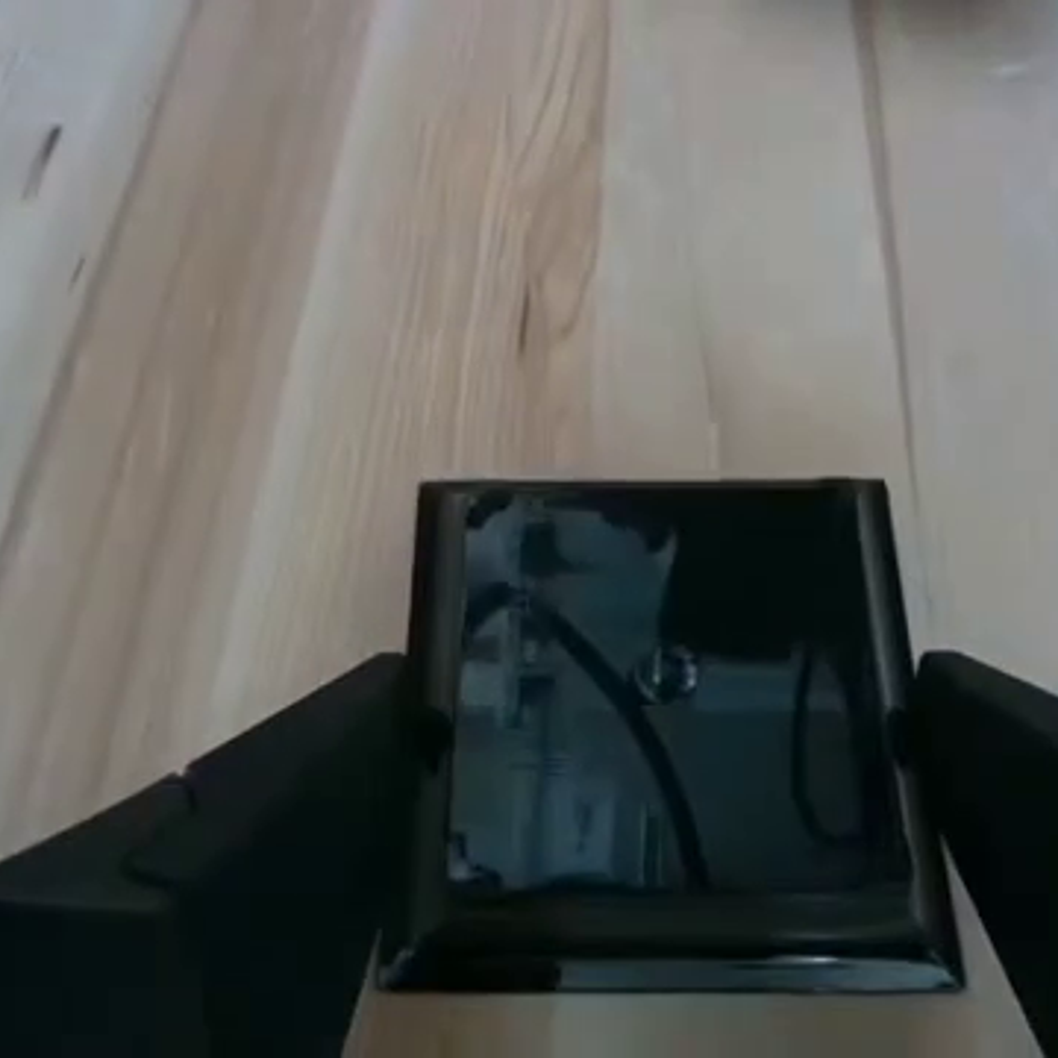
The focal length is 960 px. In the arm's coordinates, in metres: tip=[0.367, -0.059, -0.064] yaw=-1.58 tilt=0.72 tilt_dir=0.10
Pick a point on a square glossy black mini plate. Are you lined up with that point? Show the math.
Square glossy black mini plate: pixel (665, 733)
Spot straight below the gripper: (672, 704)
Error right in the image ≈ -0.001 m
Error up in the image ≈ -0.005 m
Image right, in the arm's axes = (cos(yaw), sin(yaw)) = (cos(-1.58), sin(-1.58)) = (-0.009, -1.000)
Image up, in the arm's axes = (-sin(yaw), cos(yaw)) = (1.000, -0.009)
Move = error right · image right + error up · image up = -0.001 · (-0.009, -1.000) + (-0.005) · (1.000, -0.009) = (-0.005, 0.001) m
Goal = tip + move = (0.367, -0.059) + (-0.005, 0.001) = (0.362, -0.058) m
Distance to move = √((-0.005)² + 0.001²) = 0.005 m
Lined up (within 0.02 m)? 0.005 < 0.02, so yes
